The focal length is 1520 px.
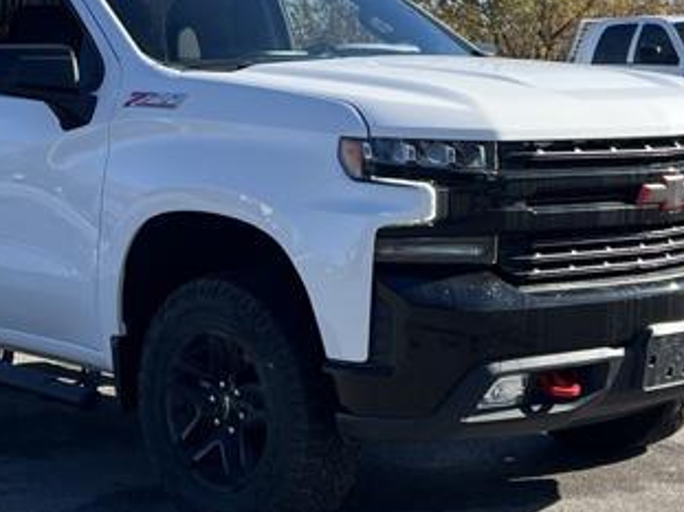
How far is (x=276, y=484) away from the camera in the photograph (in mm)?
4785

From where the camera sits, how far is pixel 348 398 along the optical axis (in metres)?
4.53

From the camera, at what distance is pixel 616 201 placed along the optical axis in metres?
4.75

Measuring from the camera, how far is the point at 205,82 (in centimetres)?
491

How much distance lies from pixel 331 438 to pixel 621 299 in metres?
0.99

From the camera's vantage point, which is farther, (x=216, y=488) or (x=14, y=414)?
(x=14, y=414)

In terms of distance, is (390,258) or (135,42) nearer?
(390,258)

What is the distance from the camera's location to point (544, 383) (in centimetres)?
464

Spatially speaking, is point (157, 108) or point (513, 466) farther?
point (513, 466)

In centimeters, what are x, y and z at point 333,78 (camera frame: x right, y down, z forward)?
(-3, -58, 490)

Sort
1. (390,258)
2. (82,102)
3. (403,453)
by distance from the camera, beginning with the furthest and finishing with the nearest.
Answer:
(403,453) → (82,102) → (390,258)

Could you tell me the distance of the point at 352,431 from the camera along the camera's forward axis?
4.59 m

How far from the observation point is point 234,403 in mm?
4918

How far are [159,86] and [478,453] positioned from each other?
2200mm

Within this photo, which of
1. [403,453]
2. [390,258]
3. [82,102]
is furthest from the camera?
[403,453]

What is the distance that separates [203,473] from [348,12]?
81.3 inches

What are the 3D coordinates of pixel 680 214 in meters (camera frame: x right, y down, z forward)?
(1.07, -0.14, 4.92)

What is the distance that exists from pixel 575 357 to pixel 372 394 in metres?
0.62

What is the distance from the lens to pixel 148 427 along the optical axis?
5154 millimetres

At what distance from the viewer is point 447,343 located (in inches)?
174

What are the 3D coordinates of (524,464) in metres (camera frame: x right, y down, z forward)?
(0.72, 0.82, 6.12)

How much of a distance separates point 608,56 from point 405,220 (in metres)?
14.5

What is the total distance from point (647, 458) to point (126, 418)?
7.50 ft
